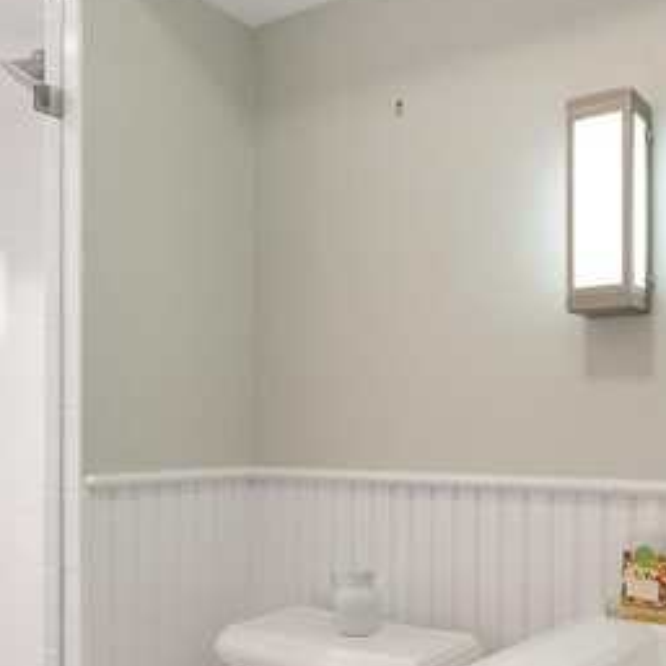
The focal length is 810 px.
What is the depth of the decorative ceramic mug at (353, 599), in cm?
169.0
